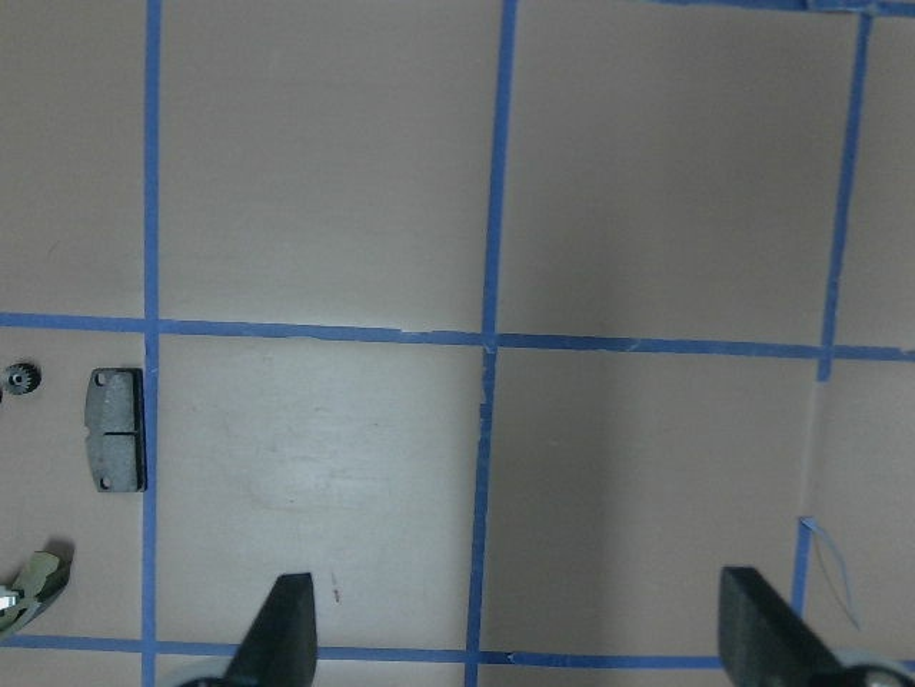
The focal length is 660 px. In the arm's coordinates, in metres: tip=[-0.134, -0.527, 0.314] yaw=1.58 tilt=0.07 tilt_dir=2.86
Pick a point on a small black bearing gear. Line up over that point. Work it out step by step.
Small black bearing gear: pixel (23, 375)
Going straight down, the gripper lands at: (473, 406)
Offset right in the image: about -0.316 m
Offset up in the image: about 0.031 m
Image right, in the arm's axes = (cos(yaw), sin(yaw)) = (cos(1.58), sin(1.58)) = (-0.009, 1.000)
Image up, in the arm's axes = (-sin(yaw), cos(yaw)) = (-1.000, -0.009)
Move = offset right * image right + offset up * image up = -0.316 * (-0.009, 1.000) + 0.031 * (-1.000, -0.009) = (-0.028, -0.316) m
New position = tip + move = (-0.134, -0.527) + (-0.028, -0.316) = (-0.162, -0.843) m
Distance to move = sqrt((-0.028)^2 + (-0.316)^2) = 0.317 m
Already lined up (within 0.02 m)? 0.317 >= 0.02, so no
